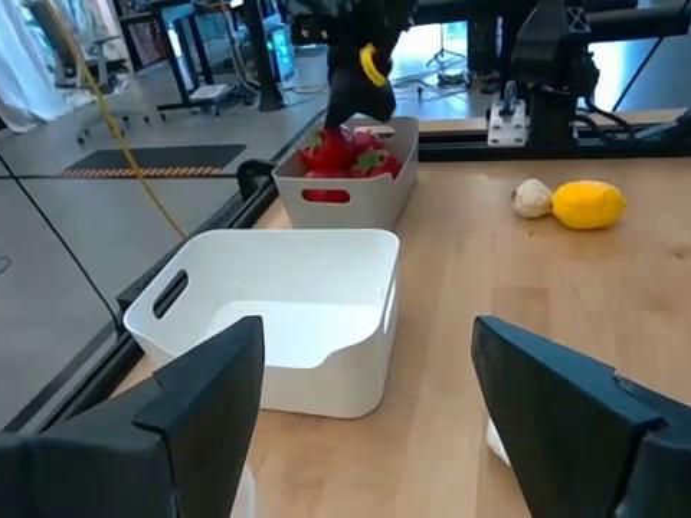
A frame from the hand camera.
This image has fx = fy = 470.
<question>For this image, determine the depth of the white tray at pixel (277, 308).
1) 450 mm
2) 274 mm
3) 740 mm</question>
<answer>1</answer>
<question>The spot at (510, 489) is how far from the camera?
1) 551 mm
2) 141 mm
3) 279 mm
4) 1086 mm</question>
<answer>3</answer>
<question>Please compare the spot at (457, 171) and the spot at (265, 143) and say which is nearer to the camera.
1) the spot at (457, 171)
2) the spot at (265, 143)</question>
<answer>1</answer>
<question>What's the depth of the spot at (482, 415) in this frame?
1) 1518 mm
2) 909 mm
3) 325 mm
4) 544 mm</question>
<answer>3</answer>
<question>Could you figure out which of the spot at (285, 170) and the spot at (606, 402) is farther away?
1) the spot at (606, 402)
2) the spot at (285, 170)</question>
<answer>2</answer>
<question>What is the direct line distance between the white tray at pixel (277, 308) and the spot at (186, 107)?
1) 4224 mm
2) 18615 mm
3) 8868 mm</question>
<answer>1</answer>
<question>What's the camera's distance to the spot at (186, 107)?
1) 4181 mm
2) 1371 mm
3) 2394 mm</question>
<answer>1</answer>
